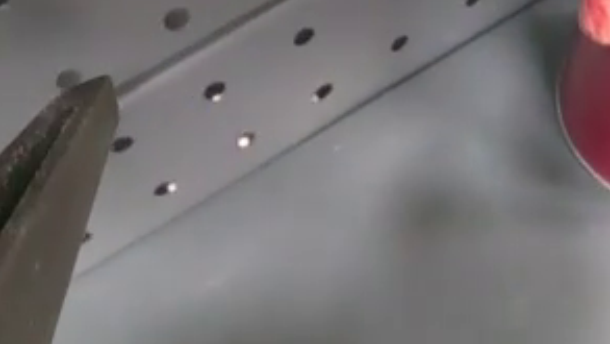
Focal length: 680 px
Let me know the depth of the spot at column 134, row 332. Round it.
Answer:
7 inches
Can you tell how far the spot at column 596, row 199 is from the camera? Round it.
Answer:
7 inches
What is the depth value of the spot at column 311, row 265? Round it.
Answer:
7 inches
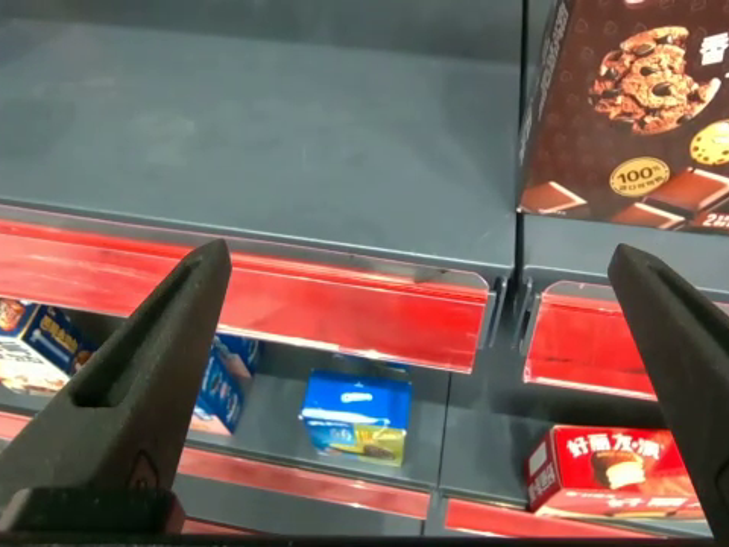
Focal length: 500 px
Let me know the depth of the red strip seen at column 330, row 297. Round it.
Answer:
8 inches
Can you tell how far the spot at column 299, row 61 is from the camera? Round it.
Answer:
11 inches
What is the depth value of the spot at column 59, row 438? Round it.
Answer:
3 inches
